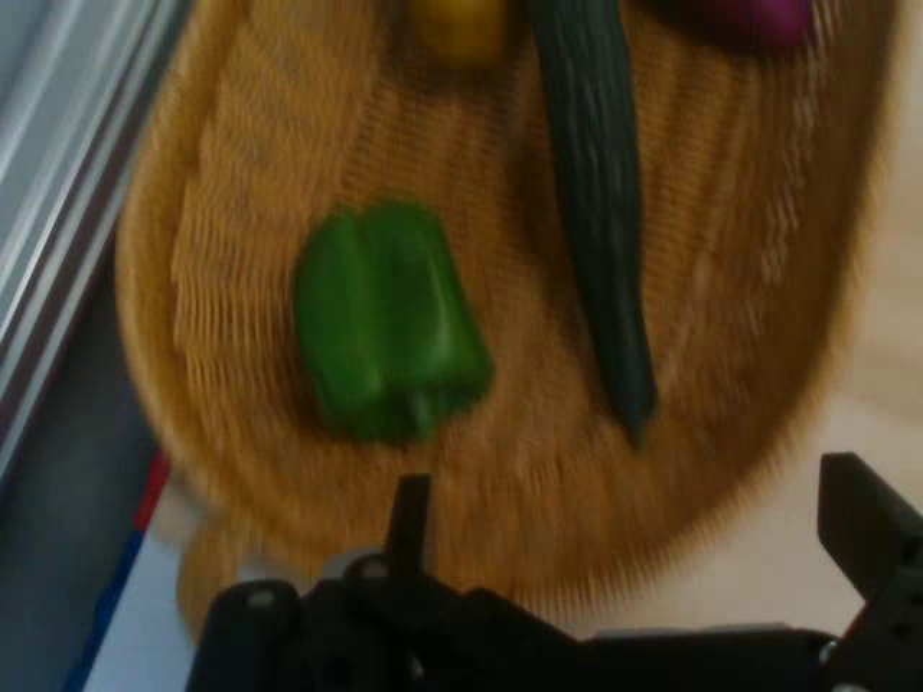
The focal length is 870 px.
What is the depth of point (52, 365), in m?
0.389
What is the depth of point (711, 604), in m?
0.330
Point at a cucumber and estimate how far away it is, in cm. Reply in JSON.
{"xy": [596, 202], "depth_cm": 32.7}
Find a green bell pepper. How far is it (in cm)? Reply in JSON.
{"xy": [385, 338], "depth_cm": 31.8}
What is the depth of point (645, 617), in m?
0.332
